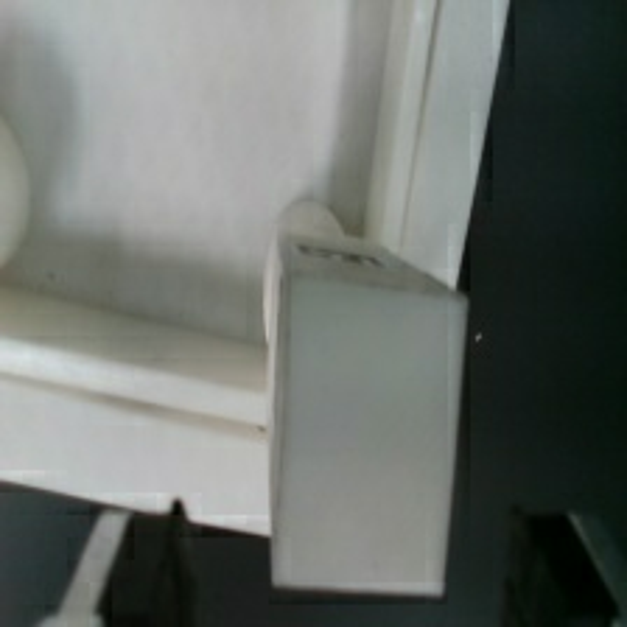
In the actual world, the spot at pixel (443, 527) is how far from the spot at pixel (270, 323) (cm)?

About 6.9 cm

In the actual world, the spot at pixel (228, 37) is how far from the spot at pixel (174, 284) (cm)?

About 5.3 cm

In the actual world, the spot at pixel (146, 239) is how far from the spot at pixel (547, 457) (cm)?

About 17.8 cm

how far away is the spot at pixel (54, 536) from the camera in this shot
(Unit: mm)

About 177 mm

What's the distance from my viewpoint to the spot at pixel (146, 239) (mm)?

About 158 mm

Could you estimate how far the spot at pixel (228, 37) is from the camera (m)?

About 0.149 m

